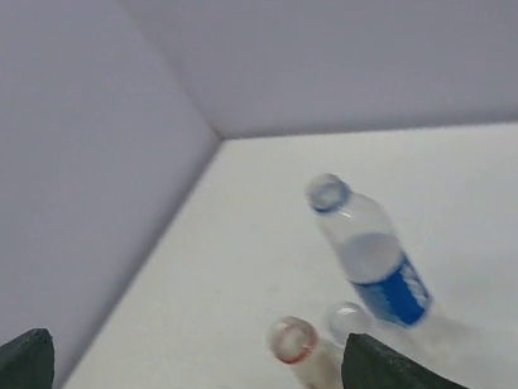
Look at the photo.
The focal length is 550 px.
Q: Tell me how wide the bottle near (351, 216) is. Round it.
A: Maybe 5 cm.
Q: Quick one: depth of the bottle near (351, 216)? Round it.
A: Roughly 42 cm from the viewpoint.
